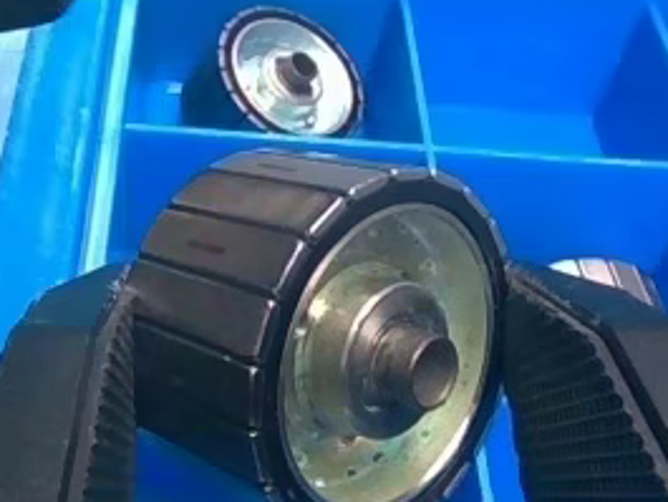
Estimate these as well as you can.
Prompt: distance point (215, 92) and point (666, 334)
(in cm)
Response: 12.6cm.

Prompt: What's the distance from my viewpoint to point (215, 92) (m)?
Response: 0.194m.

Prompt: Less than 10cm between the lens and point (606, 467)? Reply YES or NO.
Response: YES.

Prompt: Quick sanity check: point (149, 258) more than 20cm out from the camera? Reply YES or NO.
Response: NO.

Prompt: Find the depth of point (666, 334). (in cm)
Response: 8.4cm.

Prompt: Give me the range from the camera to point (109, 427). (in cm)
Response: 7.5cm.

